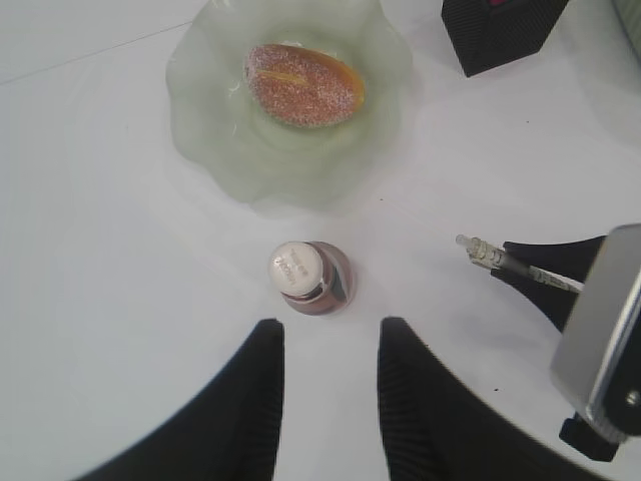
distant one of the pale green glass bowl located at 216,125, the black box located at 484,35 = The pale green glass bowl.
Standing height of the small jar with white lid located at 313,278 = 166 mm.
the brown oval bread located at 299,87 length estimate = 110 mm.
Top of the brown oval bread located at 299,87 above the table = 67 mm.
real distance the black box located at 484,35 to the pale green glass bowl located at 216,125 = 246 mm.
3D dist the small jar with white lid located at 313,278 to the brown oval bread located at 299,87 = 198 mm.
